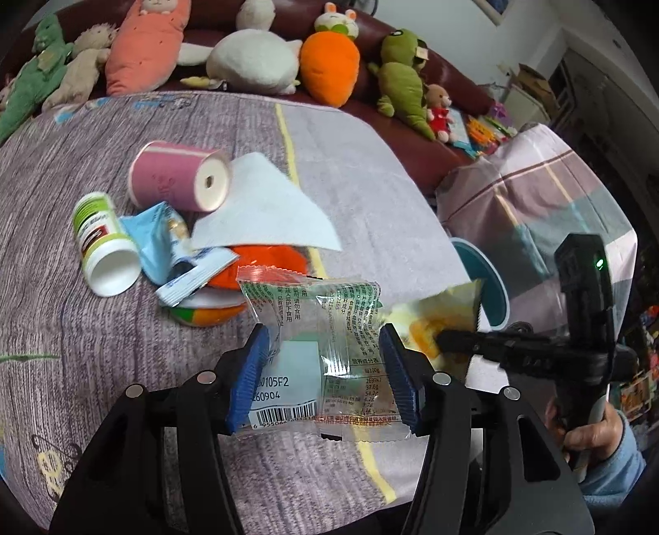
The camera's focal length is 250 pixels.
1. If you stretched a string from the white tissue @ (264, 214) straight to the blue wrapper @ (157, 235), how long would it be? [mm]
Roughly 97 millimetres.
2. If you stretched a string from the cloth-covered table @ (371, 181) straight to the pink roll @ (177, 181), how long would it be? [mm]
Roughly 307 millimetres.
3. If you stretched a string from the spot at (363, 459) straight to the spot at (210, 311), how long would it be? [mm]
Roughly 172 millimetres.
